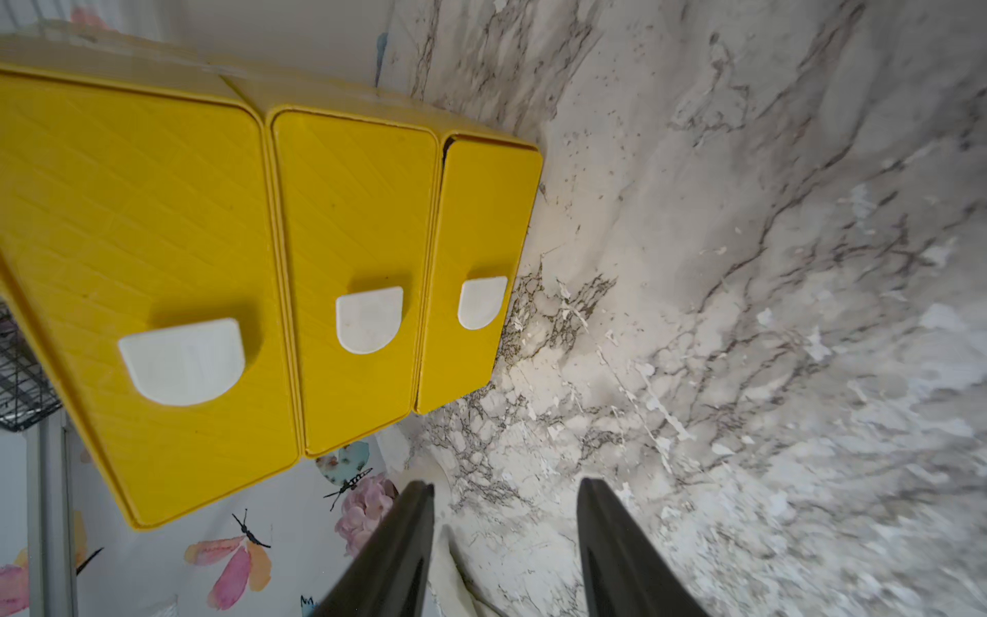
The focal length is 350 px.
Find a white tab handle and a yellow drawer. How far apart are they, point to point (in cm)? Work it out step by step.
White tab handle: pixel (186, 363), depth: about 13.6 cm
Yellow drawer: pixel (354, 170), depth: about 15.2 cm
Offset in the image plane: about 9.7 cm
Depth offset = 15.2 - 13.6 = 1.6 cm
Straight-line distance = sqrt(offset in the image plane^2 + depth offset^2) = sqrt(9.7^2 + 1.6^2) = 9.8 cm
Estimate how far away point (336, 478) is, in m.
0.609
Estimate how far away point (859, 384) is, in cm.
12.9
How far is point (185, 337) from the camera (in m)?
0.132
